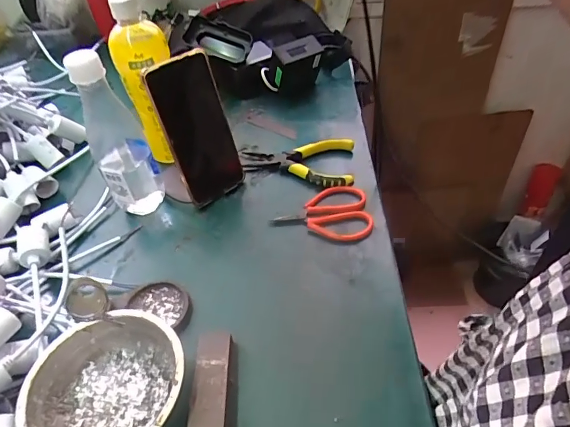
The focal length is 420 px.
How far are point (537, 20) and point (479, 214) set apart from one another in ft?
1.758

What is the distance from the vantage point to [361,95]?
0.823 m

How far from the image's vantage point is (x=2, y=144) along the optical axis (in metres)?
0.568

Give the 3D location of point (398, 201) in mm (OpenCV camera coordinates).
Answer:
(296, -31, 1092)

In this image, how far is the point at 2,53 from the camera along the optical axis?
2.508 ft

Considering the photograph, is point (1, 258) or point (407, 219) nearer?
point (1, 258)

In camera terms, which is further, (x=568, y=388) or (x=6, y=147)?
(x=6, y=147)

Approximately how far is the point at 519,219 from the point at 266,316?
868 mm

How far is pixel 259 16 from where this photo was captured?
2.091 ft

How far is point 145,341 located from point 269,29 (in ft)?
1.612

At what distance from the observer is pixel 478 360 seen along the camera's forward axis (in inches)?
11.75

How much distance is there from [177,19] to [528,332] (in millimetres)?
709

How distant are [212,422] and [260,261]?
0.174 m

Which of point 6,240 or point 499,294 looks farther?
point 499,294

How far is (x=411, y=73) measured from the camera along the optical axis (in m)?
0.820

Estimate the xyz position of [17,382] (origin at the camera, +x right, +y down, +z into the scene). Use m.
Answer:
(-0.237, 0.150, 0.376)

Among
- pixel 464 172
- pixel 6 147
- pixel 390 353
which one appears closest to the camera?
pixel 390 353

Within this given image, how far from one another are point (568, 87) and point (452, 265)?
55.7 centimetres

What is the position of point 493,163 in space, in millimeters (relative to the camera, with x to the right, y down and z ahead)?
(503, -120, 1007)

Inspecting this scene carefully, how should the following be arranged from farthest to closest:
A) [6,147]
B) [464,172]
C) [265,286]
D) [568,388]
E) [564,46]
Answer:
[464,172] → [564,46] → [6,147] → [265,286] → [568,388]

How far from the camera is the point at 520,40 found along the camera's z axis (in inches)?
28.34

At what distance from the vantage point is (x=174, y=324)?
40.9cm

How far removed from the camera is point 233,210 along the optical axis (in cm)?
50.7
